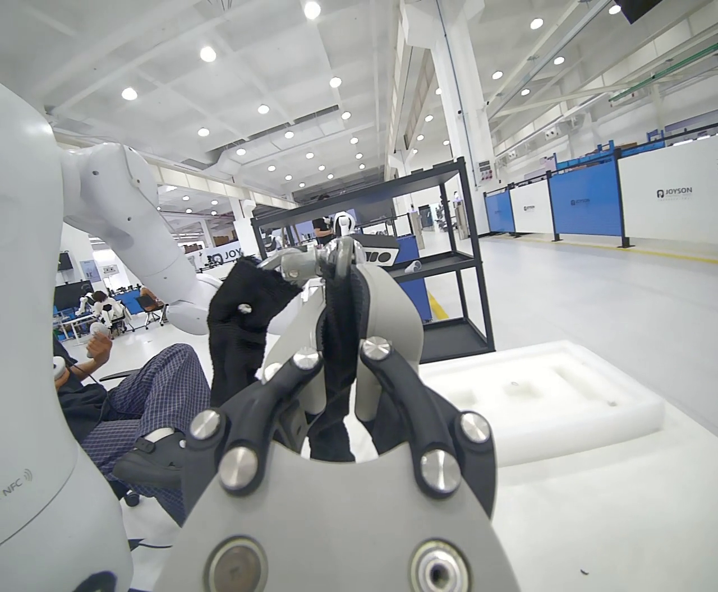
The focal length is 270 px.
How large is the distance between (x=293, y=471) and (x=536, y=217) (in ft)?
17.209

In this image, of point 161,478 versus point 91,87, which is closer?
point 161,478

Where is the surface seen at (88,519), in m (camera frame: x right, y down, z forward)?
(-0.280, 0.254, 0.260)

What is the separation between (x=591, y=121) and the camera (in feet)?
14.242

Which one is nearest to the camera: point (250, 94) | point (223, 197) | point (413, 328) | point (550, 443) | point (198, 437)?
point (198, 437)

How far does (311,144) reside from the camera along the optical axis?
6.138 metres

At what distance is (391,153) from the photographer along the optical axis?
5854 mm

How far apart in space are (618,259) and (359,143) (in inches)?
209.13

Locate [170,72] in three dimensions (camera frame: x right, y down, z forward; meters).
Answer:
(-2.332, -2.782, 3.368)

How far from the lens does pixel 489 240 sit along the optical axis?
5.479 m

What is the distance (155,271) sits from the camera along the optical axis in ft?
1.409

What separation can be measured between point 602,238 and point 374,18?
4296 millimetres

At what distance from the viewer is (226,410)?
76 millimetres

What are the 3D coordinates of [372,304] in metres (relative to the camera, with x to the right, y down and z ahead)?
(0.008, 0.007, 0.102)

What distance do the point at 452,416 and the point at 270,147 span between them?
6.608 meters

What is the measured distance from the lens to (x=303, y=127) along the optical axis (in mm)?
5545

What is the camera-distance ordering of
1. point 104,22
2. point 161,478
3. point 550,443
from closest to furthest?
1. point 550,443
2. point 161,478
3. point 104,22

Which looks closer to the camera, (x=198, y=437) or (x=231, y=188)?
(x=198, y=437)

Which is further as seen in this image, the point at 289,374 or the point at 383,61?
the point at 383,61

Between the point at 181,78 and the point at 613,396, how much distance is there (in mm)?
5074

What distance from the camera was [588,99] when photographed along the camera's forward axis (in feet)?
14.340

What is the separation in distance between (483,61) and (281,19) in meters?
3.432

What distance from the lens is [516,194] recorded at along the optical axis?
4548 millimetres
